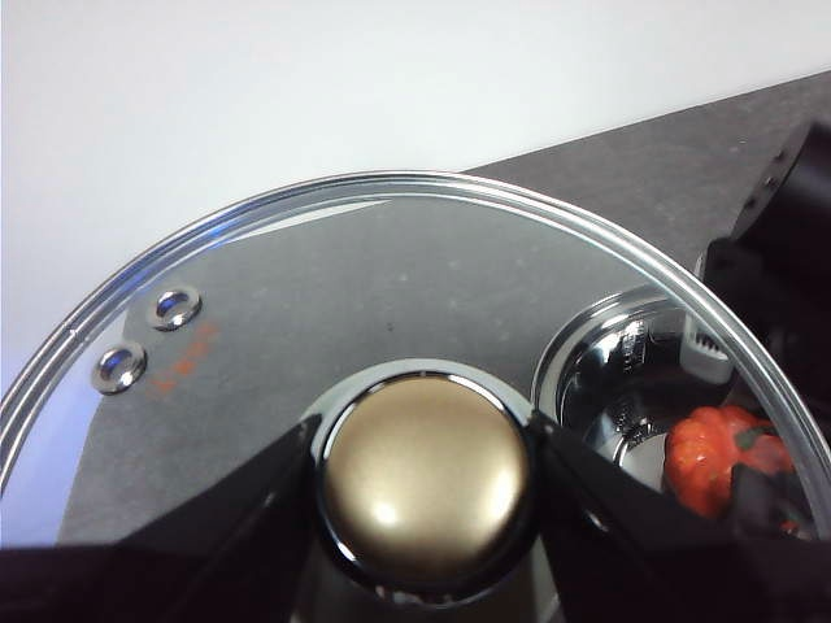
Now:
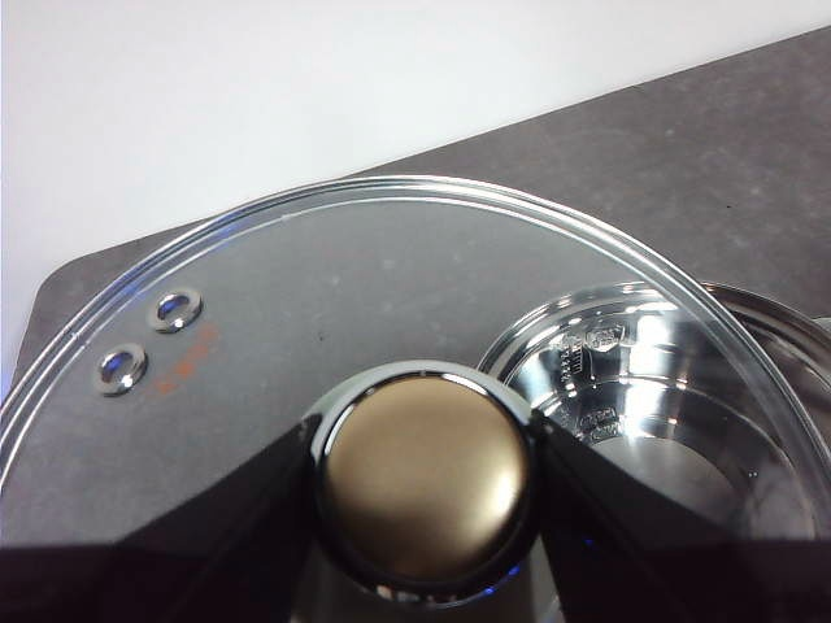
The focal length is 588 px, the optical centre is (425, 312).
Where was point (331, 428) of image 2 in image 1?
moved
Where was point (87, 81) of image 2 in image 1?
[191, 86]
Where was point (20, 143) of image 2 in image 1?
[126, 141]
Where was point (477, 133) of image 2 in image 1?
[541, 146]
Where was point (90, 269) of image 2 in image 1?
hidden
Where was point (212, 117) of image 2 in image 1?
[297, 124]
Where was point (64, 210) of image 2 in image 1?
[159, 205]
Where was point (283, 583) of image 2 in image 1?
on the gripper
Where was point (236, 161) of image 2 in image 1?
[316, 165]
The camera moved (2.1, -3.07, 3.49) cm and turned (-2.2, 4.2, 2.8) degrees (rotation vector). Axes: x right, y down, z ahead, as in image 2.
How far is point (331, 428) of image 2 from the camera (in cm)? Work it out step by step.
Match in image 1: it moved, so can't triangulate
Estimated depth ≈ 10.8 cm
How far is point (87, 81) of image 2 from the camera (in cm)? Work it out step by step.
Match in image 1: (191, 86)
Lens distortion: small
Without the rotation = (191, 86) rotated by (2.2, -4.2, -2.8) degrees = (123, 65)
Disparity in x = 123 - 87 = 36 px
Pixels from centre = 123 - 425 = -302 px
Depth = (focal length × move right - pixels from centre × move ahead) / disparity = (588 × 2.1 - (-302) × 3.49) / 36 = (1234.8 - (-1053.98)) / 36 = 2288.78 / 36 = 63.6 cm
